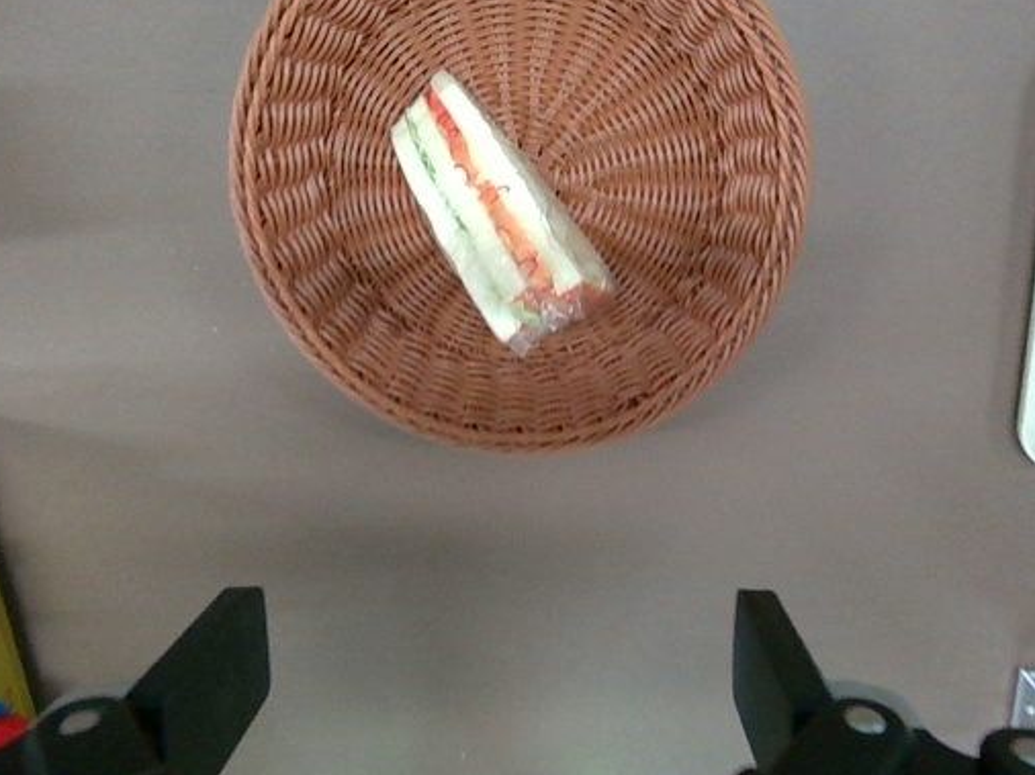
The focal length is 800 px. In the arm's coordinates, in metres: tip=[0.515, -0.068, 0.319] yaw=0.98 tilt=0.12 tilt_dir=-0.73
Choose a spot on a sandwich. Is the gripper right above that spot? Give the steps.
Sandwich: at (500, 213)
Where the gripper would land: (541, 348)
Error right in the picture ≈ -0.019 m
Error up in the picture ≈ 0.053 m
Picture right, in the arm's axes = (cos(yaw), sin(yaw)) = (cos(0.98), sin(0.98)) = (0.557, 0.830)
Picture up, in the arm's axes = (-sin(yaw), cos(yaw)) = (-0.830, 0.557)
Move = error right · picture right + error up · picture up = -0.019 · (0.557, 0.830) + 0.053 · (-0.830, 0.557) = (-0.055, 0.014) m
Goal = tip + move = (0.515, -0.068) + (-0.055, 0.014) = (0.460, -0.054) m
Distance to move = √((-0.055)² + 0.014²) = 0.057 m
Lined up (within 0.02 m)? 0.057 ≥ 0.02, so no
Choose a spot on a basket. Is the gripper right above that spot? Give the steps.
Basket: at (316, 152)
Where the gripper would land: (541, 348)
Error right in the picture ≈ -0.126 m
Error up in the picture ≈ 0.080 m
Picture right, in the arm's axes = (cos(yaw), sin(yaw)) = (cos(0.98), sin(0.98)) = (0.557, 0.830)
Picture up, in the arm's axes = (-sin(yaw), cos(yaw)) = (-0.830, 0.557)
Move = error right · picture right + error up · picture up = -0.126 · (0.557, 0.830) + 0.080 · (-0.830, 0.557) = (-0.137, -0.060) m
Goal = tip + move = (0.515, -0.068) + (-0.137, -0.060) = (0.378, -0.128) m
Distance to move = √((-0.137)² + (-0.060)²) = 0.150 m
Lined up (within 0.02 m)? 0.150 ≥ 0.02, so no
